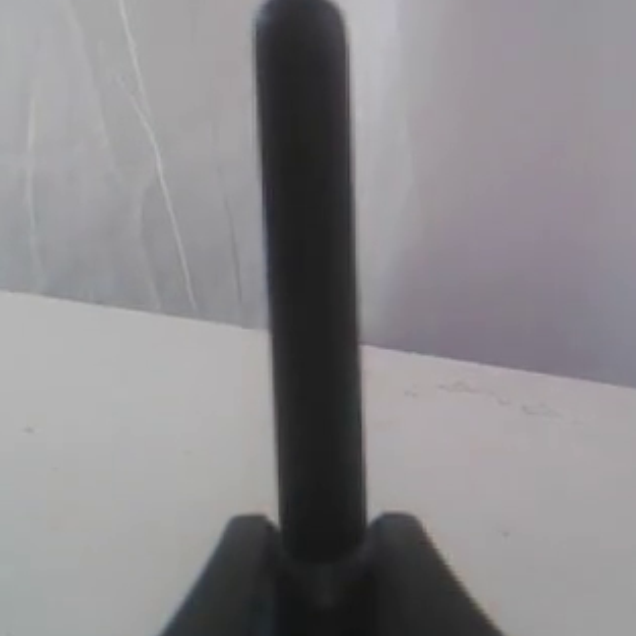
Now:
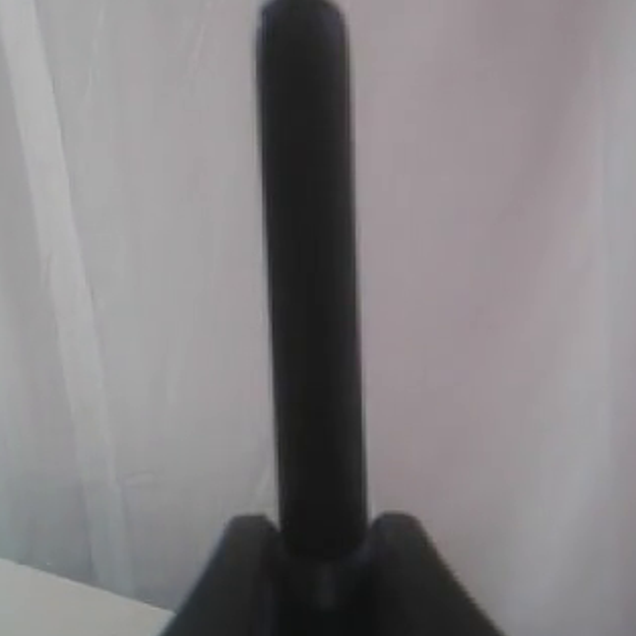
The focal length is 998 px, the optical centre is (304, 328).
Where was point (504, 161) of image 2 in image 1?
out of view
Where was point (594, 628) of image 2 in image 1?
[393, 234]
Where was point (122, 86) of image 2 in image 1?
out of view
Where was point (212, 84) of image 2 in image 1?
out of view
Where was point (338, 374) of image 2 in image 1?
moved
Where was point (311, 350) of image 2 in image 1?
moved
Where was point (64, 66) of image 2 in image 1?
out of view
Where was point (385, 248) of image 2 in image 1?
out of view
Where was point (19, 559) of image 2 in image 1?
out of view
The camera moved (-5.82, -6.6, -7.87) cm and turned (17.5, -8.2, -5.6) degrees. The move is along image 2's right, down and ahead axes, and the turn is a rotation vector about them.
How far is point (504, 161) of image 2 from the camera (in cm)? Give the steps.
Match in image 1: out of view, so can't triangulate
Estimated depth ≈ 69.9 cm
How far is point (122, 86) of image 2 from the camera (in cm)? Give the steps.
Match in image 1: out of view, so can't triangulate
Estimated depth ≈ 92.4 cm
